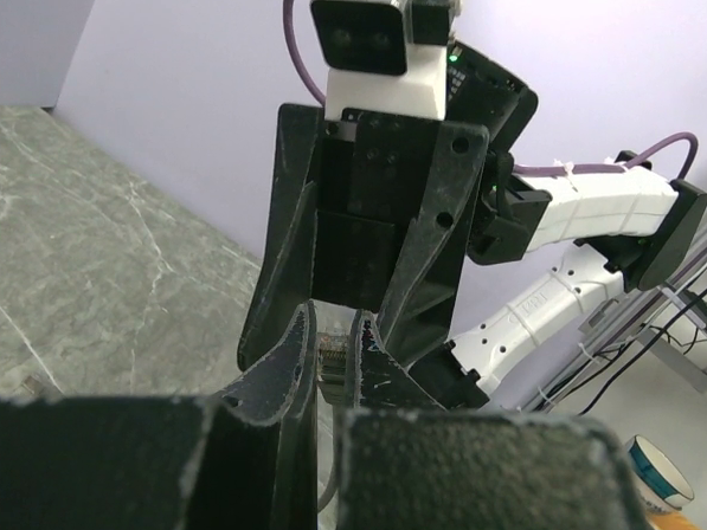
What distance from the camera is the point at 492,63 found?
10.14 inches

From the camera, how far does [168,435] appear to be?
0.03m

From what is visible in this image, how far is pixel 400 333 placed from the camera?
19.1 centimetres

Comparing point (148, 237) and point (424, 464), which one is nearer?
point (424, 464)

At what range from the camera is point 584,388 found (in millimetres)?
816

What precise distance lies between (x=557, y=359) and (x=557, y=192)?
536 millimetres

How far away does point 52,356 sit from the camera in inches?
16.31

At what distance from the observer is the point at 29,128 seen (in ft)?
2.31

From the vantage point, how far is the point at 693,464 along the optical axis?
2.794 ft

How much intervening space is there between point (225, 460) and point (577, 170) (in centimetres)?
42.8

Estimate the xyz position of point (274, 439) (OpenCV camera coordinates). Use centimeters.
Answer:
(-0.8, 1.7, 4.6)

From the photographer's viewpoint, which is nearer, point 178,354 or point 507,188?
point 507,188

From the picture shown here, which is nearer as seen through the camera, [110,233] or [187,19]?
[110,233]

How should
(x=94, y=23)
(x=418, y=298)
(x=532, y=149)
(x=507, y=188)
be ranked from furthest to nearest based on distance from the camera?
(x=94, y=23)
(x=532, y=149)
(x=507, y=188)
(x=418, y=298)

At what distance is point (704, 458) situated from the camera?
0.84 m

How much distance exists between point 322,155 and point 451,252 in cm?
7.9

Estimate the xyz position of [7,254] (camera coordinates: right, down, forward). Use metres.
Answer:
(-0.357, -0.010, 0.479)

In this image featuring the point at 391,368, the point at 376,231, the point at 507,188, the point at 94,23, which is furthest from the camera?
the point at 94,23

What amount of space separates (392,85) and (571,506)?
20.8 centimetres

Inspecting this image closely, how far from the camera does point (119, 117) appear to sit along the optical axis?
805 mm

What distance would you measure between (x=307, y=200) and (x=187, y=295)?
1.453 ft

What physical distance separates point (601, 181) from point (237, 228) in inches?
24.06

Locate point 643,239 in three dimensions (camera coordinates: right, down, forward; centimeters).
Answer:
(29.4, -2.6, 46.2)
